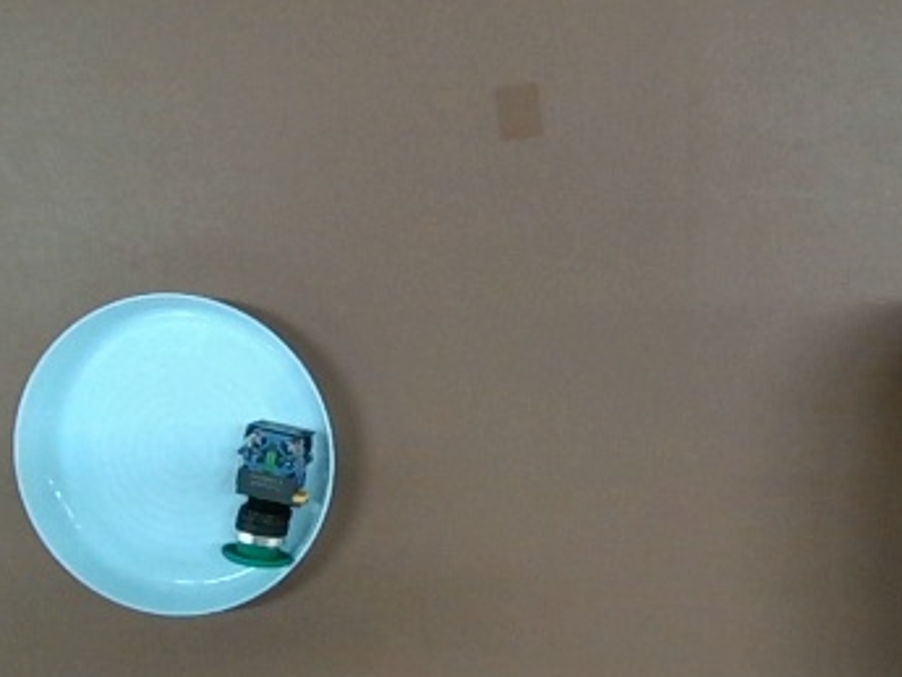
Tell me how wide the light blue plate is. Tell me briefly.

Just about 186 millimetres.

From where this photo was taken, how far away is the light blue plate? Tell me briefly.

About 587 millimetres from the camera.

